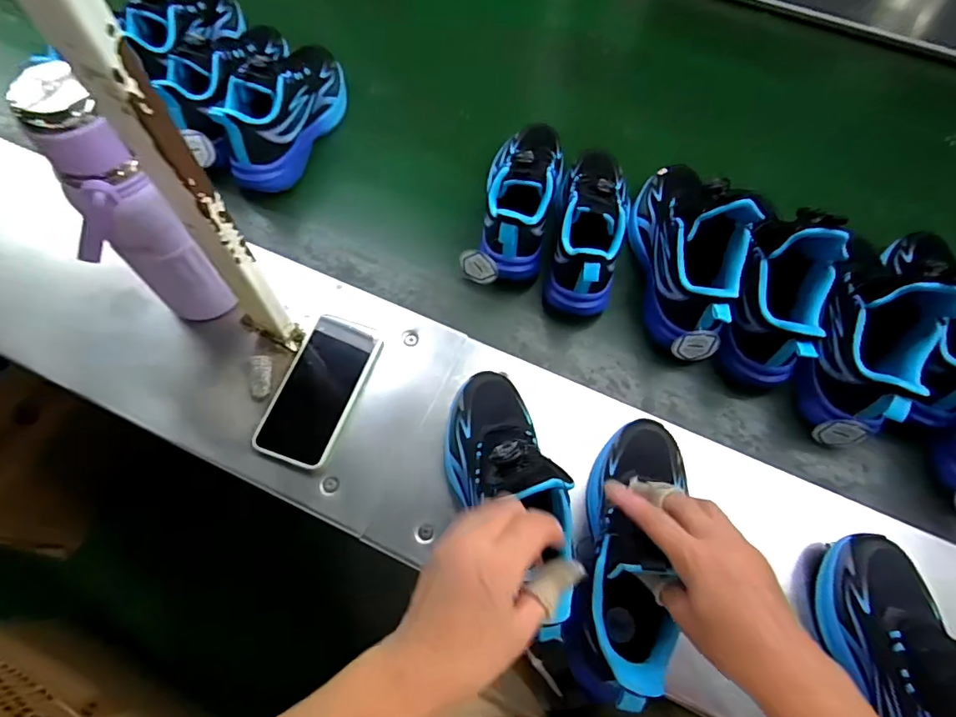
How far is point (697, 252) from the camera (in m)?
0.53
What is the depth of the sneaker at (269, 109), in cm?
67.9
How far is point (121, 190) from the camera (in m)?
0.44
